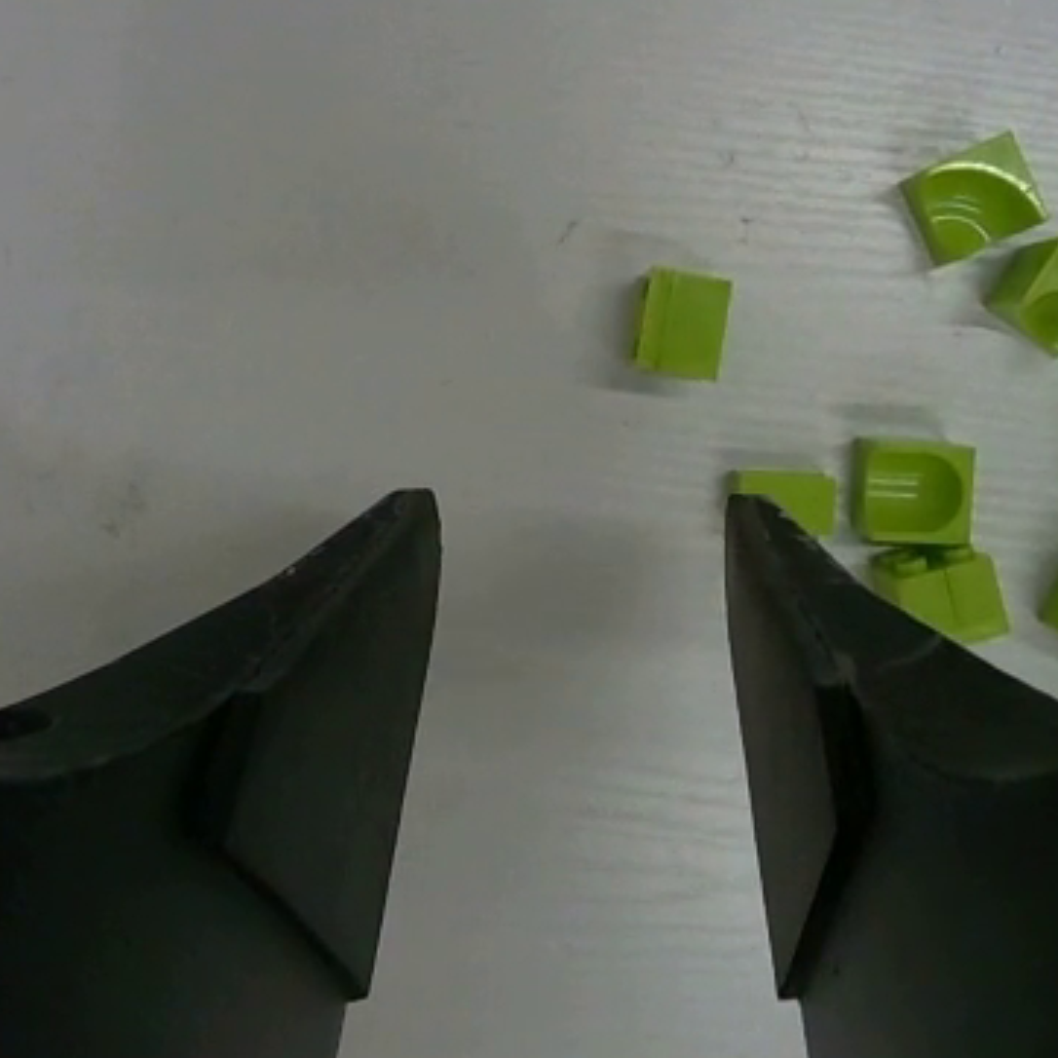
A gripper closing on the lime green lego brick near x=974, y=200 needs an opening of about 2cm.
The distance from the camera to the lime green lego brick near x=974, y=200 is 18cm.
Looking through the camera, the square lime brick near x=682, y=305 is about 17cm away.
